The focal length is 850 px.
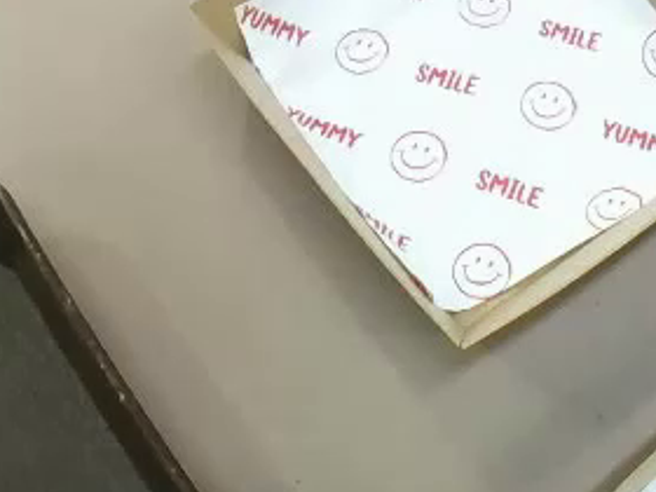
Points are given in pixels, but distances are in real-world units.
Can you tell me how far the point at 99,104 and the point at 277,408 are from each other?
13.1cm

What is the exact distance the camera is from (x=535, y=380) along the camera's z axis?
24.6cm

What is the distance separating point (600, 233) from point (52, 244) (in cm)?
18.3

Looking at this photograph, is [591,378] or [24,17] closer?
[591,378]

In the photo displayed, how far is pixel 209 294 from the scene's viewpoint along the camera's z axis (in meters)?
0.271

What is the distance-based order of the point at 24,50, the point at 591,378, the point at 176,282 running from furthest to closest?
the point at 24,50 > the point at 176,282 > the point at 591,378

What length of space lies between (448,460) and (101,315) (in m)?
0.123

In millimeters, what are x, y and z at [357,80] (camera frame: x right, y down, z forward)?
(9, -56, 283)

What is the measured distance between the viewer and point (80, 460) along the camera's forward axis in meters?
0.256

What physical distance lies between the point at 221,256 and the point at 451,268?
7.4cm

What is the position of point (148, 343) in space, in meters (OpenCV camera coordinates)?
(-0.058, 0.030, 0.269)

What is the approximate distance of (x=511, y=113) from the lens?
0.270 meters

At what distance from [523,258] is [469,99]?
0.057 metres

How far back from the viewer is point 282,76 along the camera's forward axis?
289 millimetres

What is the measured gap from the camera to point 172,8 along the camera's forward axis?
31.2 cm

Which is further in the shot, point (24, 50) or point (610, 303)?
point (24, 50)

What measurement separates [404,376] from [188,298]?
0.243ft

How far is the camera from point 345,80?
0.284 metres

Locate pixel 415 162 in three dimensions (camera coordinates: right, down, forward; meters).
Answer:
(0.028, -0.027, 0.270)

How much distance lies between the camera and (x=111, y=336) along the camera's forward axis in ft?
0.894

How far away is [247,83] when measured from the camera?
26.6 centimetres

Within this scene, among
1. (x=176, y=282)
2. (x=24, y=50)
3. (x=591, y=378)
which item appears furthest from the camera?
(x=24, y=50)
